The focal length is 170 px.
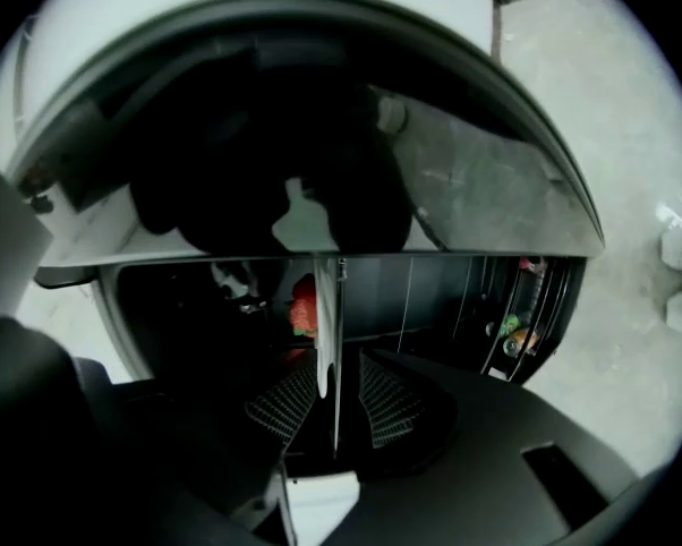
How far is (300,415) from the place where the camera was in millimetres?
80

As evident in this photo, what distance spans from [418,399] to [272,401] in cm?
5.8

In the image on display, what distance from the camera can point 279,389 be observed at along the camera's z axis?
0.065 meters

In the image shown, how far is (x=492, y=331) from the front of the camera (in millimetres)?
410

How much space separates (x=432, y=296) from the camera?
41.4cm

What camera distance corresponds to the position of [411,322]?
0.417m

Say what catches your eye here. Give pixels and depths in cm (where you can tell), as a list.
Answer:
- door shelf (513, 329)
- red food (306, 307): 13.6 cm

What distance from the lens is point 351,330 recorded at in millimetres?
396

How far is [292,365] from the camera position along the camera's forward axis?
83 mm

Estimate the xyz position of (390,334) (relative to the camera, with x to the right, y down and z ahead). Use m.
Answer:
(0.124, 0.157, 0.413)

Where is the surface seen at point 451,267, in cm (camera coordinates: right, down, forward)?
(28.7, -1.1, 40.2)

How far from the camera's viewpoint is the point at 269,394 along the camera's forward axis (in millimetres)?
58
